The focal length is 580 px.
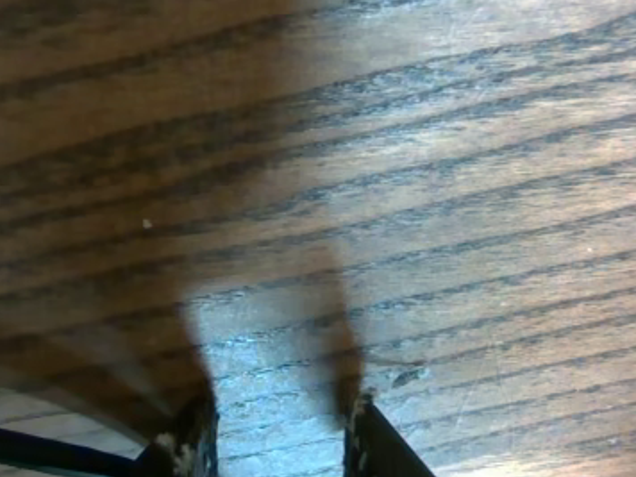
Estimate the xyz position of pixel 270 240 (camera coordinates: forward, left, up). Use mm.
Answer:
(82, 7, 0)

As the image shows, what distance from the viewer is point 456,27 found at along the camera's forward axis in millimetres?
72

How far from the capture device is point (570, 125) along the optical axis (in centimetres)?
8.1

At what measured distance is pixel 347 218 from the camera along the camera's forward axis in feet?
0.270

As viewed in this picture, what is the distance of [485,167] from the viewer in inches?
3.23

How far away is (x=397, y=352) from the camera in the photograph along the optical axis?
0.095 metres

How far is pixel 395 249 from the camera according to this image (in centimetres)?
8.6

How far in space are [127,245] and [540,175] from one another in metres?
0.059

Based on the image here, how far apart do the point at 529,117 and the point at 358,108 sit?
0.024 m

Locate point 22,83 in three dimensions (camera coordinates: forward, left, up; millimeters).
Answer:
(67, 35, 19)

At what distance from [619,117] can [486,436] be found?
60mm

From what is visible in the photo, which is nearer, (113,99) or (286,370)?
(113,99)

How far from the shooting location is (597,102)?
0.080 meters

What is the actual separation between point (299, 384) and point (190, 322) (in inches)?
0.85

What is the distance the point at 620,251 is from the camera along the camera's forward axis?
0.305ft

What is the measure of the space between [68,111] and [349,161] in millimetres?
36

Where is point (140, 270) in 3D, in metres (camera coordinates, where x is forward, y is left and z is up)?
(0.081, 0.025, -0.005)

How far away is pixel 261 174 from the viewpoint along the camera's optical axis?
7.7 centimetres

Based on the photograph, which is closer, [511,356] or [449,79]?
[449,79]

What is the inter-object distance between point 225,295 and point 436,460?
2.10 inches
